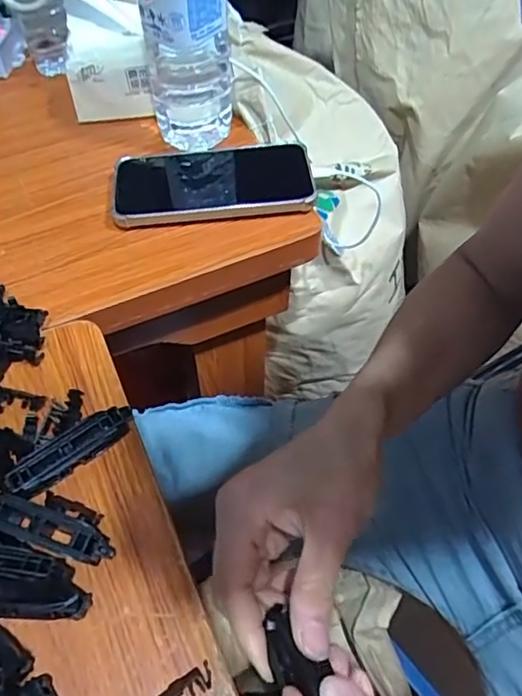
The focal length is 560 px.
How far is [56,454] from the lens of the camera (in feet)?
1.065

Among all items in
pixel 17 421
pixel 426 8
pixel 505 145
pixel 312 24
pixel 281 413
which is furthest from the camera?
pixel 312 24

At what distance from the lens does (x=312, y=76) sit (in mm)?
751

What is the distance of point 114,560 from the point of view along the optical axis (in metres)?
0.303

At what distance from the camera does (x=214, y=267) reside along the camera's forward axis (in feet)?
1.430

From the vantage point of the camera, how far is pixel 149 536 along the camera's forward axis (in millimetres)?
313

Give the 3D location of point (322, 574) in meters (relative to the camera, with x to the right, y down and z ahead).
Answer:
(0.026, 0.098, 0.244)

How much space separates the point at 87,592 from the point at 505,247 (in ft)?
1.066

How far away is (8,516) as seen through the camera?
30.8cm

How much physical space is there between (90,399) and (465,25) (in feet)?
2.554

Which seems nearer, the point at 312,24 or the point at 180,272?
the point at 180,272

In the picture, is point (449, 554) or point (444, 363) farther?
point (449, 554)

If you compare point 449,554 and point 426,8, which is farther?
point 426,8

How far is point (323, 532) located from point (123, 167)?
1.252 feet

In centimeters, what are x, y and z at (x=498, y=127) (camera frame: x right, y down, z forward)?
(28.5, -26.7, 69.6)

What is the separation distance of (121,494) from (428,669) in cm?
61.7

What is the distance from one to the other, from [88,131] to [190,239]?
19.2cm

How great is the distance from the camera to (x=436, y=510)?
0.447m

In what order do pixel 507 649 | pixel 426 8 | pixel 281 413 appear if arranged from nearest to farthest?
1. pixel 507 649
2. pixel 281 413
3. pixel 426 8

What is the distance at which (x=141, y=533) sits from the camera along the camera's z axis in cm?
31.3

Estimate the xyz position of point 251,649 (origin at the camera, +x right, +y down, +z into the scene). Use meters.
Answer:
(-0.004, 0.130, 0.243)

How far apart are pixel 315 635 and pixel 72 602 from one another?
0.125m

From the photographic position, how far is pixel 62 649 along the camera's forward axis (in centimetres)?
27.8
